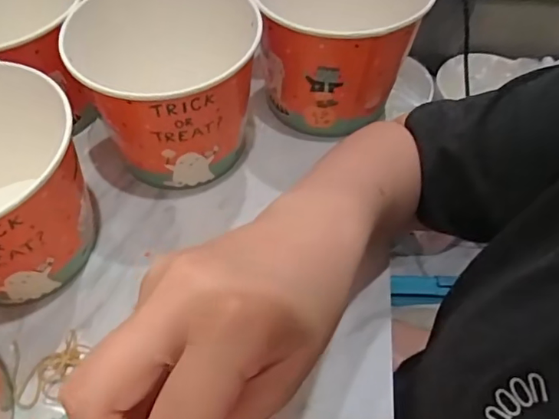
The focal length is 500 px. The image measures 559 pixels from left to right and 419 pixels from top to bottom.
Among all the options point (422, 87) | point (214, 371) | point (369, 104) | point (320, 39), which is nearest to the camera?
point (214, 371)

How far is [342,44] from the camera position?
1.363 ft

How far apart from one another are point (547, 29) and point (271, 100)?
0.577 meters

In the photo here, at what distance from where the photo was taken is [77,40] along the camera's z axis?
1.469 feet

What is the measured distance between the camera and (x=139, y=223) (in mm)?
455

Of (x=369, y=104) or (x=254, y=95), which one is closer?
(x=369, y=104)

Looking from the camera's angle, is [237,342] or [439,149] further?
[439,149]

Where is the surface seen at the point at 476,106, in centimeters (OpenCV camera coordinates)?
(12.9, -6.8, 34.7)

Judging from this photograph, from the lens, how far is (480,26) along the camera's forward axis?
2.762 feet

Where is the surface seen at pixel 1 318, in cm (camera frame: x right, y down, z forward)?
(-22.9, 9.0, 39.1)

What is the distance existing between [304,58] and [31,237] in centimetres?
26.4

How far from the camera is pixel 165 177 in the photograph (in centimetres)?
46.2

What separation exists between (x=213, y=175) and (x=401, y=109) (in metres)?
0.432

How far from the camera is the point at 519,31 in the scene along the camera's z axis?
2.802ft

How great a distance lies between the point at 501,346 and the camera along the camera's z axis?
0.282m

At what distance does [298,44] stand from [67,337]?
12.01 inches

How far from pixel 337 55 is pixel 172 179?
184 mm

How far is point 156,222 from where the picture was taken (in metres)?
0.456

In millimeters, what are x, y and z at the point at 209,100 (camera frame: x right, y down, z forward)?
(-55, -85, 388)

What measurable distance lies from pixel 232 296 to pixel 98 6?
0.382 m

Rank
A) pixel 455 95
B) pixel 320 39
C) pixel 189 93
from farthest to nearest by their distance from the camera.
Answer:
pixel 455 95, pixel 320 39, pixel 189 93

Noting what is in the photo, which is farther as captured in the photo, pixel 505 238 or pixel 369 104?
pixel 369 104

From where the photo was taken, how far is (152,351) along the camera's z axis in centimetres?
15.7
